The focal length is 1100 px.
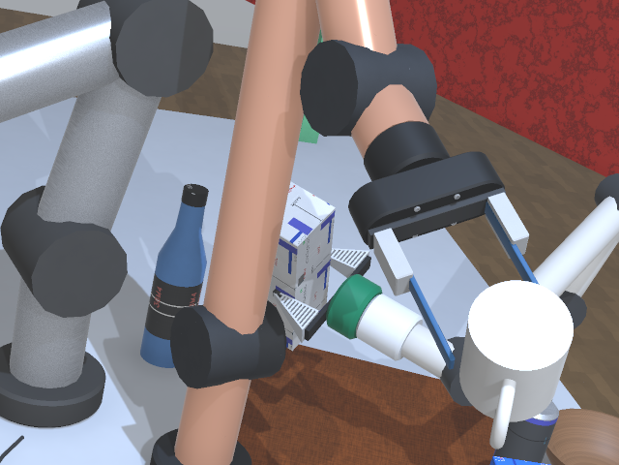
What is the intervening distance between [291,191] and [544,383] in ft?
1.742

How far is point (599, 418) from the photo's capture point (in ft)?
4.601

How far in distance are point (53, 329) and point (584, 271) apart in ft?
2.158

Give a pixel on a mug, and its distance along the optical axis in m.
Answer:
(514, 353), 0.751 m

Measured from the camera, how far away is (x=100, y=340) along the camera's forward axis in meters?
1.395

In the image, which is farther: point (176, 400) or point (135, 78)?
point (176, 400)

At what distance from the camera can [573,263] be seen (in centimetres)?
129.7

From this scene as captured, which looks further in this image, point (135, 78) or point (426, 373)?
point (426, 373)

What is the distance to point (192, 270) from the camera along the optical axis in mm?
1320

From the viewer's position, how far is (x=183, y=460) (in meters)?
1.137

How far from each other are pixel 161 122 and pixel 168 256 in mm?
920

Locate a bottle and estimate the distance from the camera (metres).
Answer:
(176, 277), 1.319 metres

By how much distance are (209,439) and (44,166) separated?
0.882 metres

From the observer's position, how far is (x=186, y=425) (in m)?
1.126

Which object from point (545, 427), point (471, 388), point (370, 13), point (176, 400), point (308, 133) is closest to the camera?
point (471, 388)

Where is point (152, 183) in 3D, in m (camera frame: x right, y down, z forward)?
(-0.271, -0.084, 1.899)

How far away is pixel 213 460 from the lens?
113.1 cm

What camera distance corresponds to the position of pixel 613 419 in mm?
1400

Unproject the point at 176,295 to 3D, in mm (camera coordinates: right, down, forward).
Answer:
(-160, 76, 1329)
